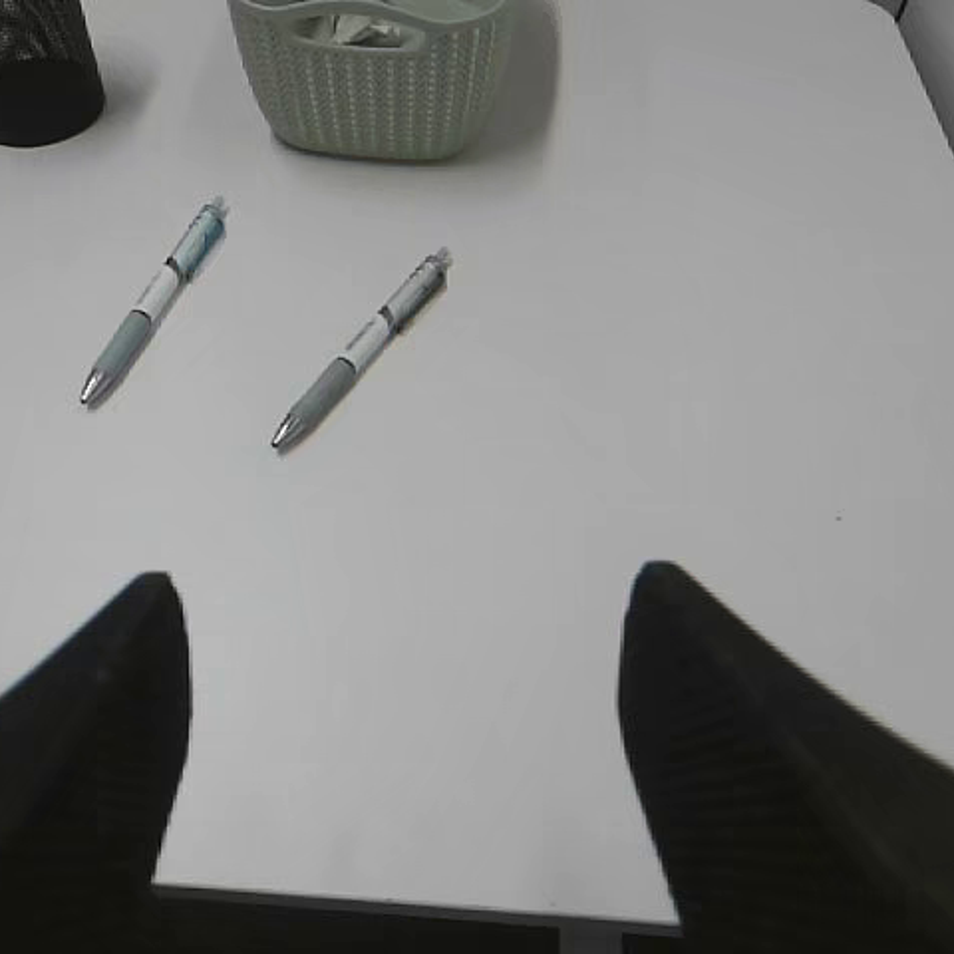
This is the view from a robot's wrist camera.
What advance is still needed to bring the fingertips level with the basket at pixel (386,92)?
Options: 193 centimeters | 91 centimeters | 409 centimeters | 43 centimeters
43 centimeters
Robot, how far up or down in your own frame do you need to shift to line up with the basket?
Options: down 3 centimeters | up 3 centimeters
up 3 centimeters
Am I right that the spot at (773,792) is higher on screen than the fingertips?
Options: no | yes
no
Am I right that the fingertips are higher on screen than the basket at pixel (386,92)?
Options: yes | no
no
